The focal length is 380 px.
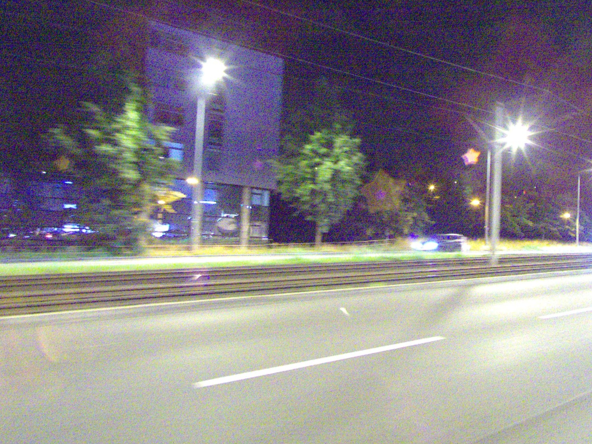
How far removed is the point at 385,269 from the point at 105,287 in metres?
8.17

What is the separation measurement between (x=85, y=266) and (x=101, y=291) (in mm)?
4628

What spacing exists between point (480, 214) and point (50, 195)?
2250 inches

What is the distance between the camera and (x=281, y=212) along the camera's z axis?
6946 centimetres

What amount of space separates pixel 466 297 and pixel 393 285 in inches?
65.8

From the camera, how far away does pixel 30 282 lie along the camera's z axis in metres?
9.21

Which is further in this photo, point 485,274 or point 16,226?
point 16,226

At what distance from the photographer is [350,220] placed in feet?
145

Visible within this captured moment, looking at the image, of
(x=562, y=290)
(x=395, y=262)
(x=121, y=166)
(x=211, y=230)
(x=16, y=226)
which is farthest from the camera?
(x=16, y=226)

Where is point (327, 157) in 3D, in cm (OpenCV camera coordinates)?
(251, -490, 2989)

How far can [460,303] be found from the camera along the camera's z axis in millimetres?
7211

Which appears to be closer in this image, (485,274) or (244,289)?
(244,289)

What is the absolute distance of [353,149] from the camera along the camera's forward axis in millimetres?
29050

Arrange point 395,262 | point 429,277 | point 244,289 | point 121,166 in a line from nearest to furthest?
point 244,289 → point 429,277 → point 395,262 → point 121,166

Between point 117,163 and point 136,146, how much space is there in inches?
99.3

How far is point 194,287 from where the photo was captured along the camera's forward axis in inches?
303

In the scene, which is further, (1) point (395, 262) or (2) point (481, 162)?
(2) point (481, 162)

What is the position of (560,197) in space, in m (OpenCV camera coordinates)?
(44.54, -4.04, 62.09)

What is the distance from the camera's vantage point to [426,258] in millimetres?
18295

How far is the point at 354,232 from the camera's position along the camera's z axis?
140 ft

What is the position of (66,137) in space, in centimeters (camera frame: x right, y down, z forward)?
(-1359, -484, 2266)

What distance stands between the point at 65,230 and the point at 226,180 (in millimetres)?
22223

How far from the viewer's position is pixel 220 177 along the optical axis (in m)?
38.9
